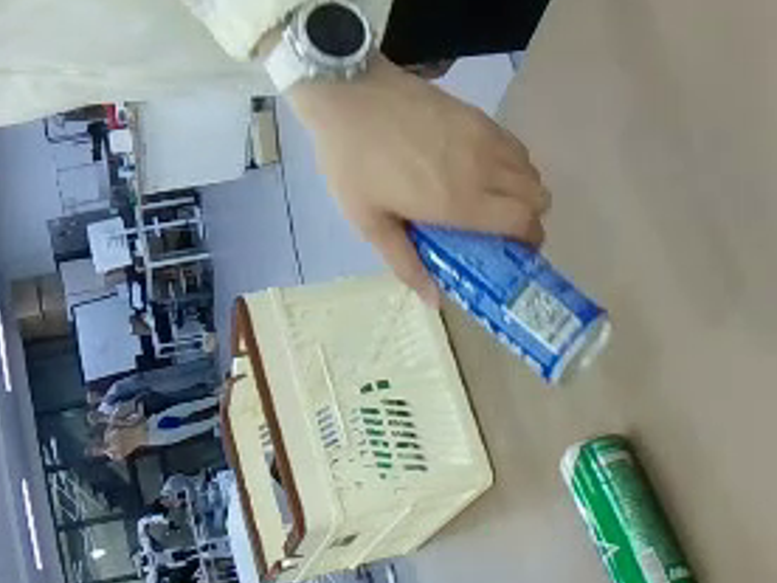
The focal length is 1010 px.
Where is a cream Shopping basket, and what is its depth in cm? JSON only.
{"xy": [364, 418], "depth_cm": 98.8}
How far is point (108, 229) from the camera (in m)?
5.10
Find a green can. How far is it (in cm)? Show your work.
Position in the image: (632, 522)
Opposite edges: (593, 541), (664, 507)
Size in pixels = √((664 − 593)² + (541 − 507)²) = 79 px
Real size ≈ 5.7 cm
Depth = focal length × real size / size in pixels = 1010 × 5.7 / 79 = 72.9 cm
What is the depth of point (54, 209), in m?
5.04
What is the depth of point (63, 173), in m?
5.06
